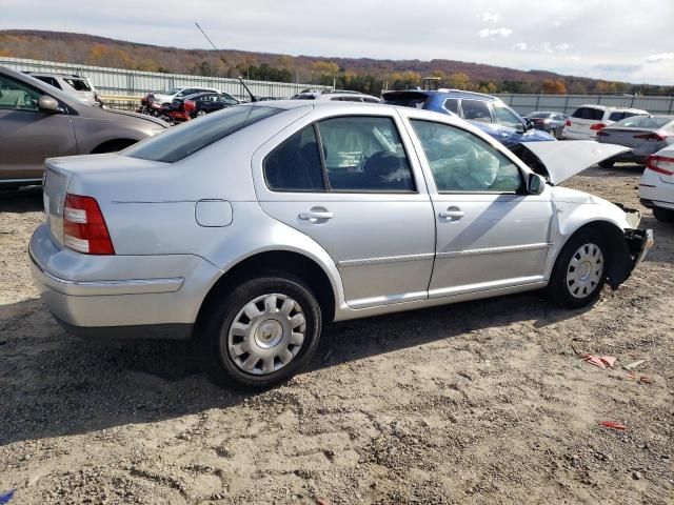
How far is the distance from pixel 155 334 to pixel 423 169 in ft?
6.43

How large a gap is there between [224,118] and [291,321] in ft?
4.72

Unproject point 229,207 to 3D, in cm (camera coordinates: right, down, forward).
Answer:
(-57, -24, 291)

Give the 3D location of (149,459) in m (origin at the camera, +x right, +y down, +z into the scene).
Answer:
(-0.89, 0.98, 2.60)

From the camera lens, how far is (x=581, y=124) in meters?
18.7

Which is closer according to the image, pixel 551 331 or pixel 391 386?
pixel 391 386

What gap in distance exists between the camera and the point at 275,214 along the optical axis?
3.03m

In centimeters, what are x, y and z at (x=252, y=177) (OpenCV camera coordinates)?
(-47, -41, 302)

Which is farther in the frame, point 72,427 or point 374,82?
point 374,82

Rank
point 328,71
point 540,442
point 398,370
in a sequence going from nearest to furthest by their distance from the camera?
point 540,442 → point 398,370 → point 328,71

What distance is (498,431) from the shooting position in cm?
295

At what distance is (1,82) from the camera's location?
636 cm

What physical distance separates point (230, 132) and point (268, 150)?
0.94 feet

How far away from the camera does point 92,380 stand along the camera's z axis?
3248 mm

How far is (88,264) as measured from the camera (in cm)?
271

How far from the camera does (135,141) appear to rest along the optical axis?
22.7 ft

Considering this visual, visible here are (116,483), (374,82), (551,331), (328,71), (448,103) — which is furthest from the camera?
(328,71)

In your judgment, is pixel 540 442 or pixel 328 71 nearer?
pixel 540 442

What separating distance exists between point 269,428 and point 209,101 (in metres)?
24.3

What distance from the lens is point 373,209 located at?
3.35 metres

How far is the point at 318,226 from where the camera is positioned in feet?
10.3

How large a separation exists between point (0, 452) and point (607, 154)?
16.0ft

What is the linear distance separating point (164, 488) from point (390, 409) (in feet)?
4.16
